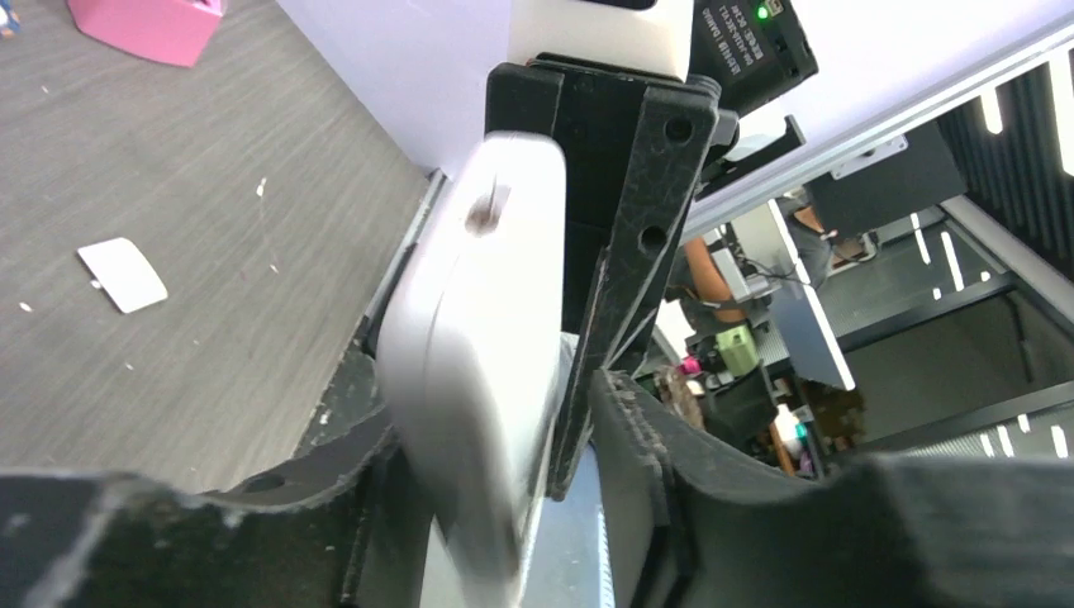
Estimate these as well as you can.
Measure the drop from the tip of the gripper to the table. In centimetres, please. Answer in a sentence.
The tips are 30.1 centimeters up.
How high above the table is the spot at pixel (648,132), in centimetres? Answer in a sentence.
It's 35.5 centimeters up.
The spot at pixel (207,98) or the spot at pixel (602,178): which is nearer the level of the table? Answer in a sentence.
It's the spot at pixel (207,98).
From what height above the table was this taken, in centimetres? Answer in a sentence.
It's 36.9 centimeters up.
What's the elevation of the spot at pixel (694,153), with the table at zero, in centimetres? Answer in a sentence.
It's 36.4 centimeters up.
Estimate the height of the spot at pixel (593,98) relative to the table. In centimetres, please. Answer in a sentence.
Its height is 34.5 centimeters.
